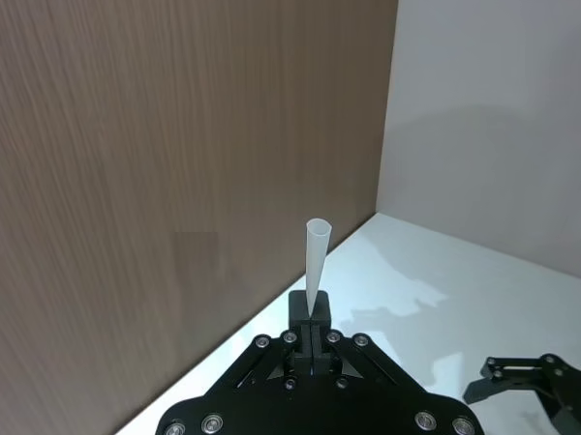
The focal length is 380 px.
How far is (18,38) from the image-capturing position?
0.244m

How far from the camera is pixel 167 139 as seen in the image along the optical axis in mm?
360

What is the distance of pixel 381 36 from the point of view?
2.080 ft

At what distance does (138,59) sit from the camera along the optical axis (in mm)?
312

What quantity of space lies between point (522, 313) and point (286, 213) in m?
0.413

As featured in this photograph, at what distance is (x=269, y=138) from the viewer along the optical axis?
485 millimetres

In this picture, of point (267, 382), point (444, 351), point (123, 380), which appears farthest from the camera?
point (444, 351)

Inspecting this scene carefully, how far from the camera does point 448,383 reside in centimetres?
48.7

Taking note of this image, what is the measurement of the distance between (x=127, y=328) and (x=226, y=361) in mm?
160

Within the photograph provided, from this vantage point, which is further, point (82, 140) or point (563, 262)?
point (563, 262)

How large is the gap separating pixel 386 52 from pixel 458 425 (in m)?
0.679

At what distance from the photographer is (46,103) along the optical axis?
0.269 meters

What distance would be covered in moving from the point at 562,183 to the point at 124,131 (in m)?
0.659

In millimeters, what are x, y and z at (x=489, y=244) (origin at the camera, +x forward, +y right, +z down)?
(744, 393, 52)

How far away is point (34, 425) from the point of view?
1.145ft

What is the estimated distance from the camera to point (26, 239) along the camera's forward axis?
29.0 cm

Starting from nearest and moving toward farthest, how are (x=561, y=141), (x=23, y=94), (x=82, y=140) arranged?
(x=23, y=94) → (x=82, y=140) → (x=561, y=141)

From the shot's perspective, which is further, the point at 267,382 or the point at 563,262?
the point at 563,262

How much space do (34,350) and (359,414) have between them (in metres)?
0.328

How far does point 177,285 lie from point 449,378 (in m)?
0.369

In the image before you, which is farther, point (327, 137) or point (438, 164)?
point (438, 164)

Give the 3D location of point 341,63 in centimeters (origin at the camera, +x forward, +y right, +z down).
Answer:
(56.2, 7.5, -22.8)

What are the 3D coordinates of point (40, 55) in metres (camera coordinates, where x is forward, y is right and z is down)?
(0.256, -0.169, -0.109)
